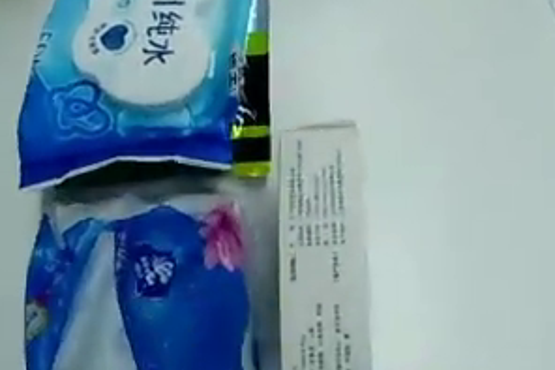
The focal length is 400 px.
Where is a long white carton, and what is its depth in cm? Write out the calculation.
Position in the image: (325, 295)
Endpoints: (281, 302), (370, 299)
Size in the image = √((370 − 281)² + (302 − 299)²) = 89 px
True size ≈ 2.7 cm
Depth = focal length × true size ÷ size in the image = 400 × 2.7 ÷ 89 = 12.1 cm
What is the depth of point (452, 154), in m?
0.213
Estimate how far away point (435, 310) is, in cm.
18.9
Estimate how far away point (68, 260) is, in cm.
12.4
